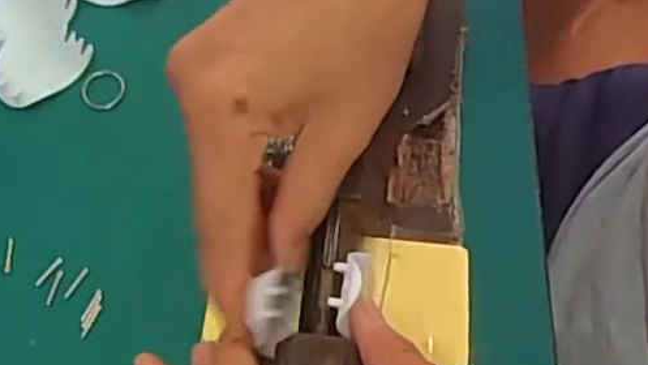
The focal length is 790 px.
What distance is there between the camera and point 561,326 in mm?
453

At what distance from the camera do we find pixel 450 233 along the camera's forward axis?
1.117 feet

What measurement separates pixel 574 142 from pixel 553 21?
19.7 centimetres

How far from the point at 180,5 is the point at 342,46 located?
0.553 feet

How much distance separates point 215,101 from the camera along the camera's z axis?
0.788 ft

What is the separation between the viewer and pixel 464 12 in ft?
1.23

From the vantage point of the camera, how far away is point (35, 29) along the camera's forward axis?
378 mm

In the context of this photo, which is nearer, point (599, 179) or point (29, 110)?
point (29, 110)

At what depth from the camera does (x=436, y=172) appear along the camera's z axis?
0.35 metres

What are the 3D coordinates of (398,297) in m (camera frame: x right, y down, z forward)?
(0.031, 0.048, 0.327)

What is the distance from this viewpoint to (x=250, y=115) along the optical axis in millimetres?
243

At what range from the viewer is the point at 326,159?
0.888 feet

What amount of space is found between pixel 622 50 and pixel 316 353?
590mm

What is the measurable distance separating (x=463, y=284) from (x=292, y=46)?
0.454 ft

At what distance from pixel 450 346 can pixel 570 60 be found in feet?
1.59

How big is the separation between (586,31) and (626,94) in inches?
7.67

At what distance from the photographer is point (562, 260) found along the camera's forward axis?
47.6 centimetres

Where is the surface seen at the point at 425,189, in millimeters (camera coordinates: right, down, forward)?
(45, 3, 347)

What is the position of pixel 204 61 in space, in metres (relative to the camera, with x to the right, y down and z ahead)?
(-0.038, -0.038, 0.247)
